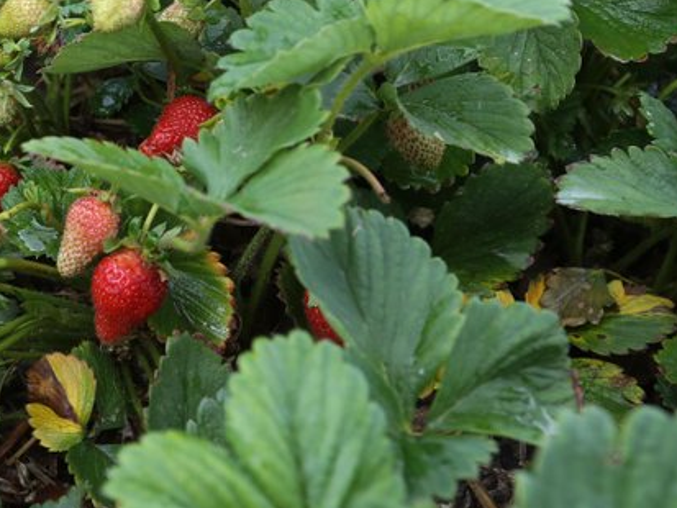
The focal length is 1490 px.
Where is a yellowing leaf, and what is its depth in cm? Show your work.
Location: (59, 400)
Endpoints: (56, 451), (63, 354)
Apparent span = √((63 - 56)² + (451 - 354)²) = 97 px
Physical span ≈ 3.6 cm
Distance = focal length · physical span / apparent span = 1490 · 3.6 / 97 = 55.3 cm
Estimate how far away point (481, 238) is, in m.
0.60
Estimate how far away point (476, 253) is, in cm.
59.5
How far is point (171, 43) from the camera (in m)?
0.58
